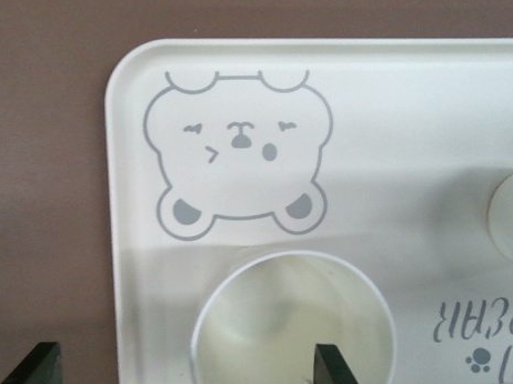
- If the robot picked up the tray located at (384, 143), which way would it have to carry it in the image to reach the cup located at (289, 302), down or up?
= down
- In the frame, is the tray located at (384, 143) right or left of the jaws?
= right
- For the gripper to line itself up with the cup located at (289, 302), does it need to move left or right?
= right
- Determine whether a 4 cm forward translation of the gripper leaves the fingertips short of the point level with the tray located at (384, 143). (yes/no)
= yes
